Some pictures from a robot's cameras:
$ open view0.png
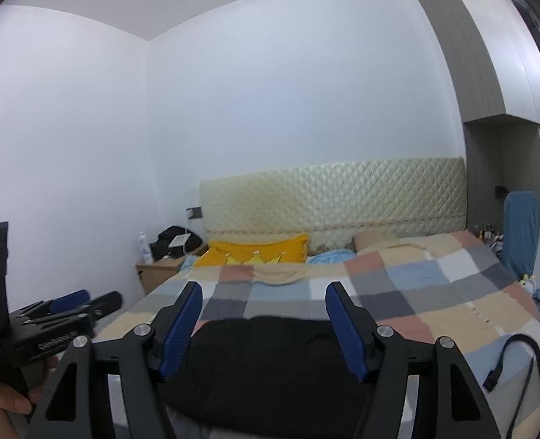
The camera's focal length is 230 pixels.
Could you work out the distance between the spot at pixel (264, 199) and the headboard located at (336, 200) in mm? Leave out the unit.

431

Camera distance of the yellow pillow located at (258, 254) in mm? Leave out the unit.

1242

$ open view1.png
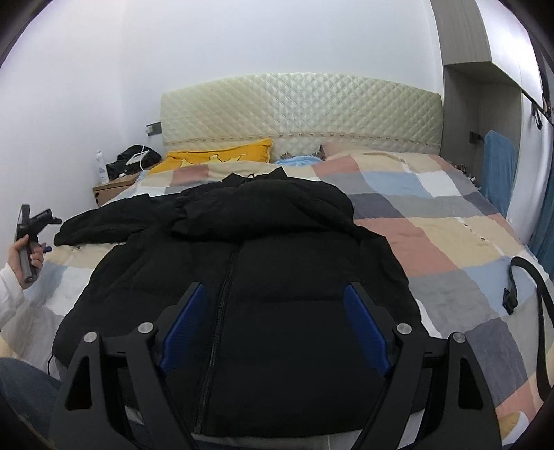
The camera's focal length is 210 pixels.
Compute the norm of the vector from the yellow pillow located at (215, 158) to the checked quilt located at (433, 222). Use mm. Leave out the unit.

923

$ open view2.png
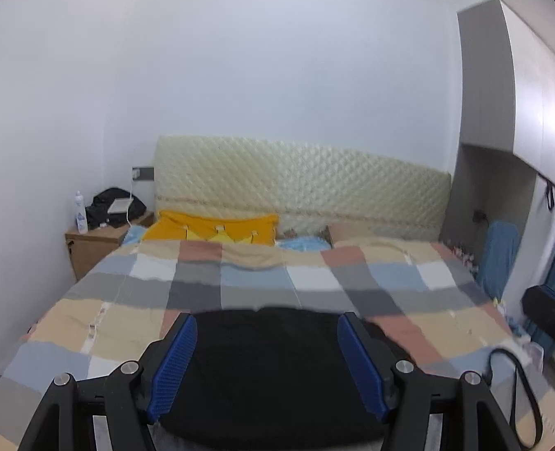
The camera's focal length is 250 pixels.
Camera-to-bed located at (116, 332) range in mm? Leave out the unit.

527

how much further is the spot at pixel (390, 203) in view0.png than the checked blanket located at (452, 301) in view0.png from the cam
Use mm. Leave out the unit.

569

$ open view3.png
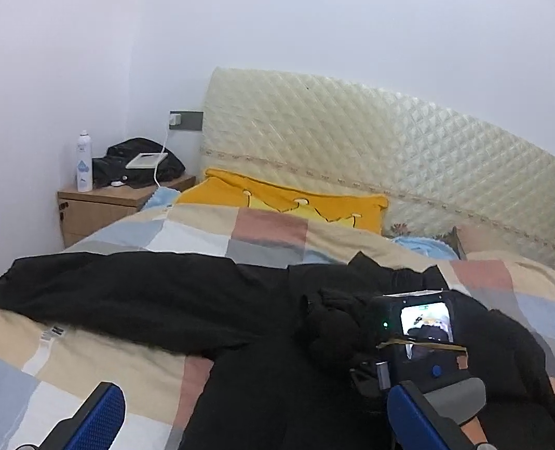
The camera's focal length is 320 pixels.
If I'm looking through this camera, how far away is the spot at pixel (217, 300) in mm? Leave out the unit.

438

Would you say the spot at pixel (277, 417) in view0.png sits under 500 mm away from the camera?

Yes.

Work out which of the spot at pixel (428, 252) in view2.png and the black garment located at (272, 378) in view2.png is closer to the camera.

black garment located at (272, 378) in view2.png

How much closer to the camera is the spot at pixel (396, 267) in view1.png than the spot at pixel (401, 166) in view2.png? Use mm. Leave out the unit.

977

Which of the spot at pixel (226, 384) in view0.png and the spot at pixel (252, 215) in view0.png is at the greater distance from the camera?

spot at pixel (252, 215) in view0.png

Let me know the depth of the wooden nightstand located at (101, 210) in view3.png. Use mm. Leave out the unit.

988

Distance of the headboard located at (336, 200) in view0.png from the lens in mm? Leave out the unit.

1276

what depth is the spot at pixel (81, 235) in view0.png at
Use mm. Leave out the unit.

1021

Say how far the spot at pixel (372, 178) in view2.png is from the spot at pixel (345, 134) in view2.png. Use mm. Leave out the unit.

283

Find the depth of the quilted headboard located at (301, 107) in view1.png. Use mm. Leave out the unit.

999

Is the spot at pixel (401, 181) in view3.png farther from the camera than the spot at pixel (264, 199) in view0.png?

No.

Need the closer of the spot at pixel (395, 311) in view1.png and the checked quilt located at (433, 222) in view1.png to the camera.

spot at pixel (395, 311) in view1.png

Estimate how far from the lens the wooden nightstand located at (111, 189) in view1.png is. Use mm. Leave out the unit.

1001

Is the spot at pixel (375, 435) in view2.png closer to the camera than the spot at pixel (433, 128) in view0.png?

Yes.

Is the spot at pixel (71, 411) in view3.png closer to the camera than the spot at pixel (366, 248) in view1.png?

Yes.

